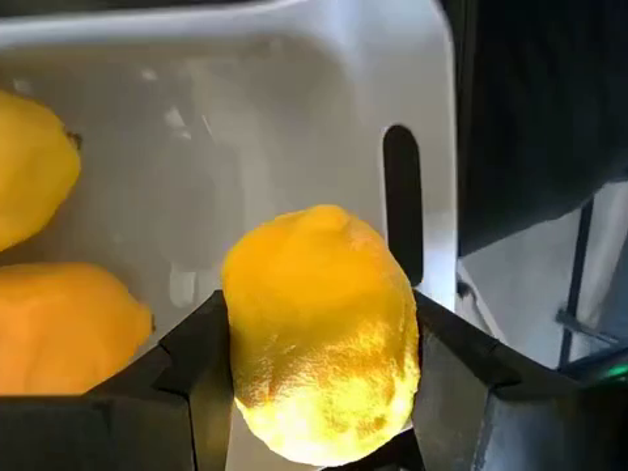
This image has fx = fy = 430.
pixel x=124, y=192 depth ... 155 millimeters
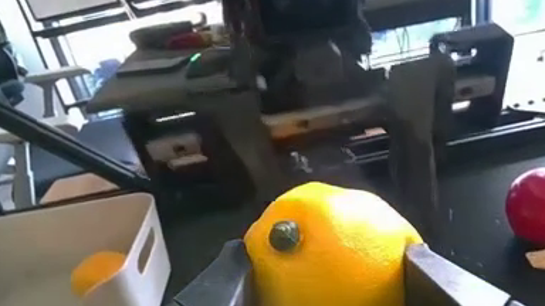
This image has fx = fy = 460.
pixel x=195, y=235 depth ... 526 millimeters
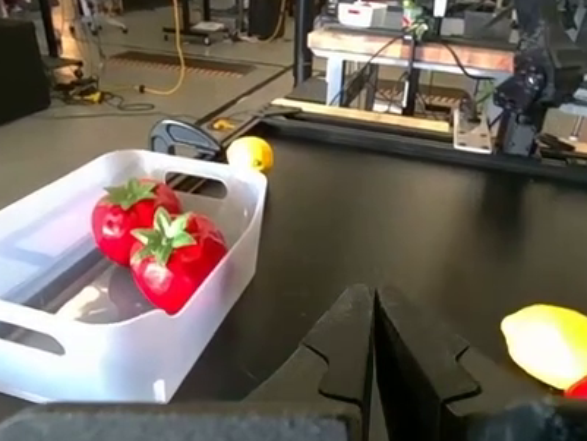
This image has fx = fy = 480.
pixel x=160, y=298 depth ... 316 millimeters
